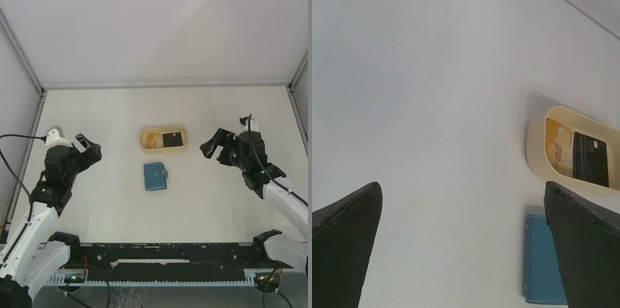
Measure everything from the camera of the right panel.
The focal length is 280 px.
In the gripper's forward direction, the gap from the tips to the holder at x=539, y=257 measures 3.9 cm.
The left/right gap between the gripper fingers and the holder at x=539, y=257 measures 9.5 cm right.
